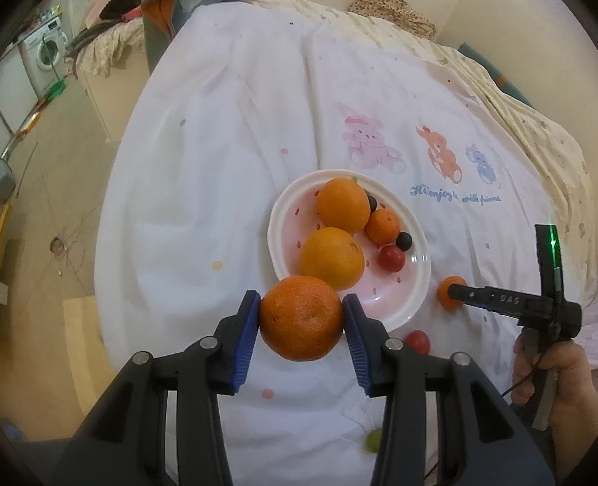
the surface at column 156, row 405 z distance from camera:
2.0 inches.
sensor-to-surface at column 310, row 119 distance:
13.0 inches.
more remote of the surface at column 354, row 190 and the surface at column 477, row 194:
The surface at column 477, row 194.
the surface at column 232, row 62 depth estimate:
12.7 inches.
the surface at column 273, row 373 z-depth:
7.3 inches.
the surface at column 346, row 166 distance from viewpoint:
12.3 inches.
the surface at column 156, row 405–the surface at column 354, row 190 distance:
9.4 inches.
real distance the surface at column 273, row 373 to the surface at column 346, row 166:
10.6 inches.
